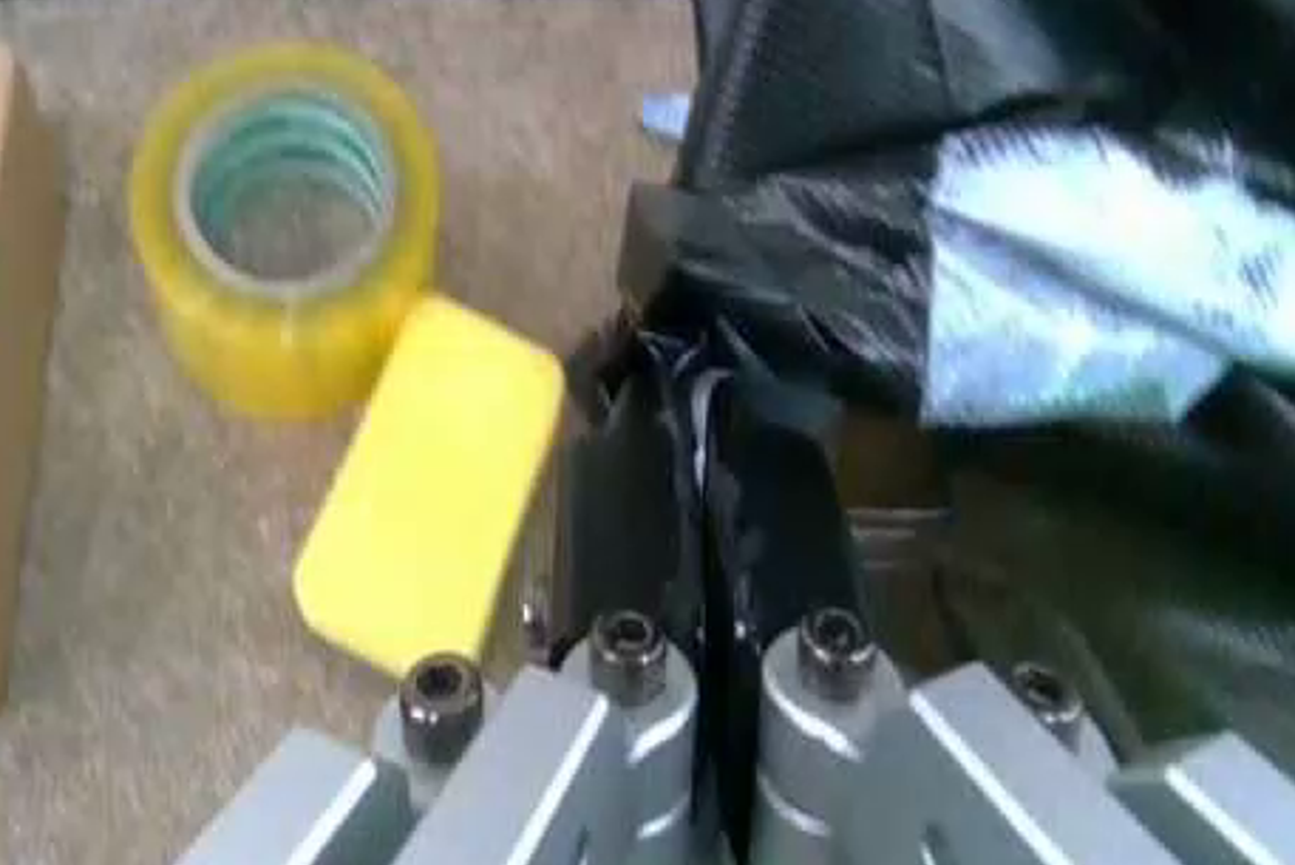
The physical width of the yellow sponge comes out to 6.7 cm.
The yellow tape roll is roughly 11.6 cm across.
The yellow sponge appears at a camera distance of 33.5 cm.
